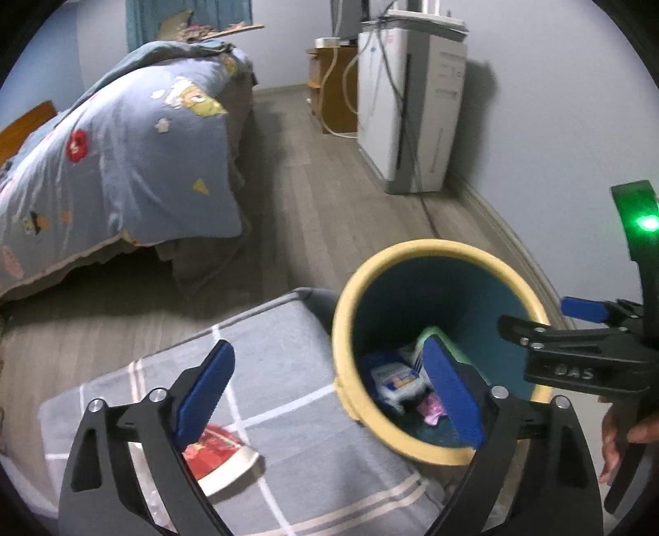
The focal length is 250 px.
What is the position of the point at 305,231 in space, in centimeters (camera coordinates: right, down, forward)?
(-7.0, -11.7, 71.2)

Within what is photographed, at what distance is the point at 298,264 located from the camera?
0.633 m

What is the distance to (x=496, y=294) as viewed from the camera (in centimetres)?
28.5

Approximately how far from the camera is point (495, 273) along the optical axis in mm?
276

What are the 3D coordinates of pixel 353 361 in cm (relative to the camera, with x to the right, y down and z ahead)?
(2.0, 7.7, 20.9)

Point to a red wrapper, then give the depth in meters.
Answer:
[214, 450], 0.164 meters

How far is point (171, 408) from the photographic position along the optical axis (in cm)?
6.1

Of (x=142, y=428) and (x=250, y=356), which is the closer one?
(x=142, y=428)

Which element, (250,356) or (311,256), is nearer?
(250,356)

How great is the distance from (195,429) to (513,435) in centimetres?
9.8

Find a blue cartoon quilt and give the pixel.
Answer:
(115, 157)

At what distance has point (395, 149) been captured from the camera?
2.310 ft

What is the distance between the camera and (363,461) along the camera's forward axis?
0.174m

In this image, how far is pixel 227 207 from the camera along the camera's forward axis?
17.34 inches

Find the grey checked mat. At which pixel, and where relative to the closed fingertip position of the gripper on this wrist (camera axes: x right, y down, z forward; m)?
(280, 351), offset (-0.050, 0.046, 0.117)

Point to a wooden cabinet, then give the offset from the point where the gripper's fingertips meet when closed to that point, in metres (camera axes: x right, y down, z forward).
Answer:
(334,87), offset (0.022, -0.956, 0.890)

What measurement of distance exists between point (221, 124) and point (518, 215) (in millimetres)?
749

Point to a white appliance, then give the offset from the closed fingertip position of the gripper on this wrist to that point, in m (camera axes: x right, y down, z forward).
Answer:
[412, 116], offset (0.241, -0.491, 0.482)

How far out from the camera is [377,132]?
775 mm

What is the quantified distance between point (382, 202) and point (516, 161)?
0.453 metres

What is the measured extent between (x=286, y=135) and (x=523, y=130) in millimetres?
1152
